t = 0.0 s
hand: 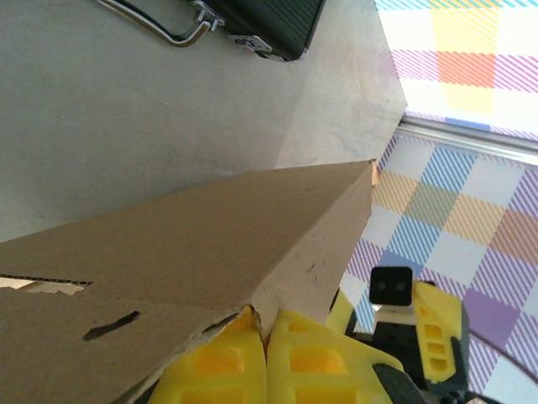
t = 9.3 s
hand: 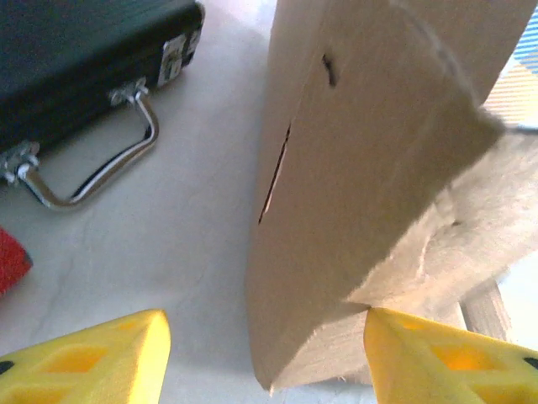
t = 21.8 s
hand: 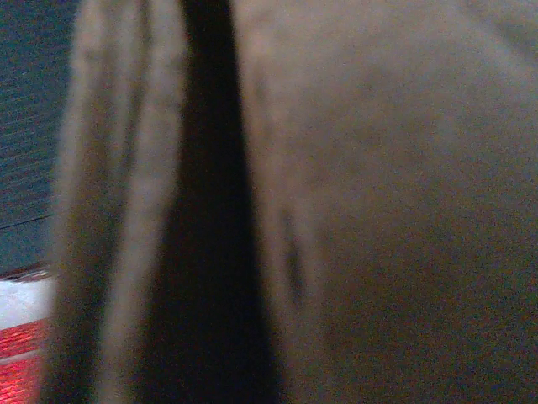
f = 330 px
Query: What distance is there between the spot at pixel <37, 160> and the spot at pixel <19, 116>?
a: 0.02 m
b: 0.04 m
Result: a
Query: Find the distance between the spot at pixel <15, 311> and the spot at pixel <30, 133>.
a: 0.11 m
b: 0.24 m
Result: a
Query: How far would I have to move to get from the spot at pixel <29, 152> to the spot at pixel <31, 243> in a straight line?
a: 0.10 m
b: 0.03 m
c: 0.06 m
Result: b
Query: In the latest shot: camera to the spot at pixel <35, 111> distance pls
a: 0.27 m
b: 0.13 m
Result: b
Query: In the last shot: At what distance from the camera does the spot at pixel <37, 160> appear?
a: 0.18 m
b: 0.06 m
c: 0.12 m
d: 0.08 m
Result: c
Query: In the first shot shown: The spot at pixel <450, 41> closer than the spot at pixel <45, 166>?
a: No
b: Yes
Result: a
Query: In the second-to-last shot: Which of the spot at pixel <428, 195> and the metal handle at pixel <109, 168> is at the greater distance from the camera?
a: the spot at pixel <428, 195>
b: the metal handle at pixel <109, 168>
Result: b
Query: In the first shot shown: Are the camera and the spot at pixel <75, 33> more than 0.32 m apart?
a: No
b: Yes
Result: a
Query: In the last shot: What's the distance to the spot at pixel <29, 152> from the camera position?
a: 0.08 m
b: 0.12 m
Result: b
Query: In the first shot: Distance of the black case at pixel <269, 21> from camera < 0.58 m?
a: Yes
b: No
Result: a
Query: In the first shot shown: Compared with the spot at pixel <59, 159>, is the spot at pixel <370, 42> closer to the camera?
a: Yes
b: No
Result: b
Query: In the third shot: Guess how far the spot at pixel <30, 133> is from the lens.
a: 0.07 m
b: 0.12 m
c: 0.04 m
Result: b
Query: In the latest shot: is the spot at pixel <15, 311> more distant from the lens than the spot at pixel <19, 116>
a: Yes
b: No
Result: a
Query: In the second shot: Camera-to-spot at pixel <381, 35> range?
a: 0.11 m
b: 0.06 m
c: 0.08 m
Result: c
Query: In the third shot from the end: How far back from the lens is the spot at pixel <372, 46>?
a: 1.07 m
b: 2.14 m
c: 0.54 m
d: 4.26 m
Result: c
